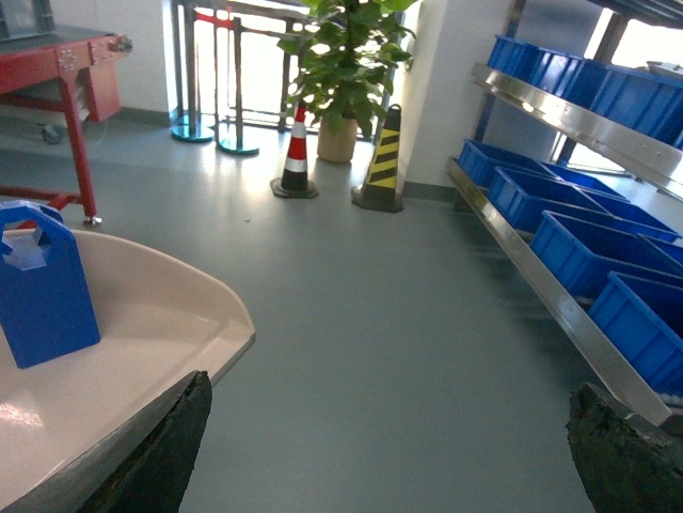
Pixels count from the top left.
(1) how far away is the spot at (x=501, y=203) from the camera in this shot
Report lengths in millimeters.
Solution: approx. 2179 millimeters
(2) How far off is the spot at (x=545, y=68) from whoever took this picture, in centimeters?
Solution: approx. 191.8 centimeters
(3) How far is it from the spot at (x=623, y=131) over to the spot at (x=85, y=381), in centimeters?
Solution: approx. 162.7 centimeters
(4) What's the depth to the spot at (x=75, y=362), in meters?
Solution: approx. 0.270 meters
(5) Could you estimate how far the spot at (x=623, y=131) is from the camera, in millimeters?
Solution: approx. 1387 millimeters
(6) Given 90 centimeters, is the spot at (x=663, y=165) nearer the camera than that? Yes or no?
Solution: no
